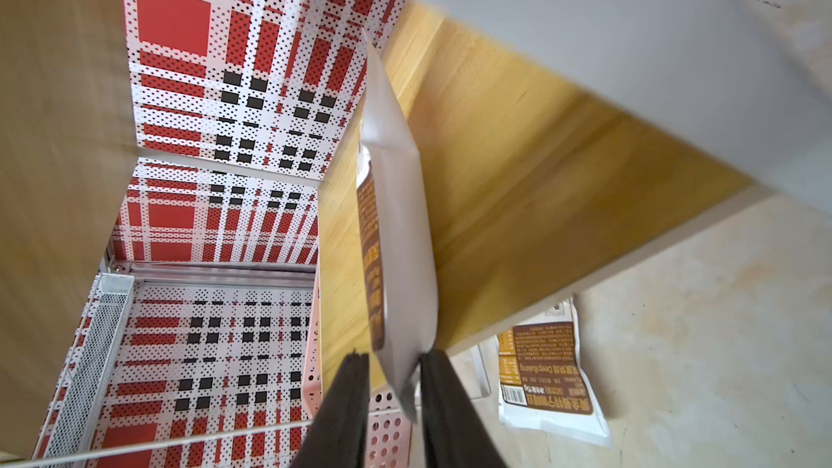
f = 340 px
What 3D move, in the hand's own frame, puts the fingertips on the bag near (546, 397)? Right 11.4 cm, down 15.5 cm and forward 9.7 cm.
